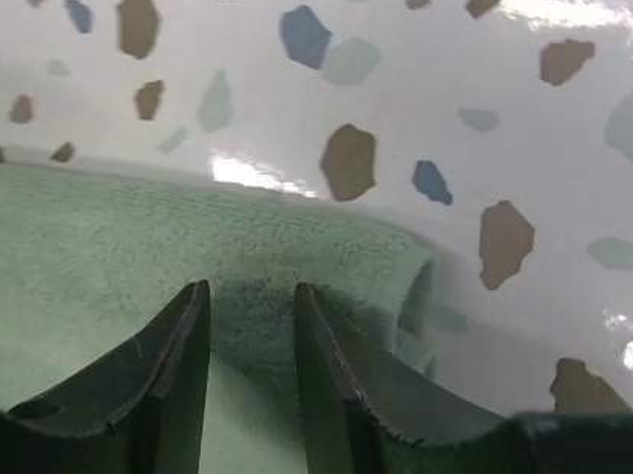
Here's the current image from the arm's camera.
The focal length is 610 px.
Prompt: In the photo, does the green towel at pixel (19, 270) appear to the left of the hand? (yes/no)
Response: yes

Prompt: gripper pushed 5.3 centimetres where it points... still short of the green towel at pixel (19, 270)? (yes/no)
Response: no

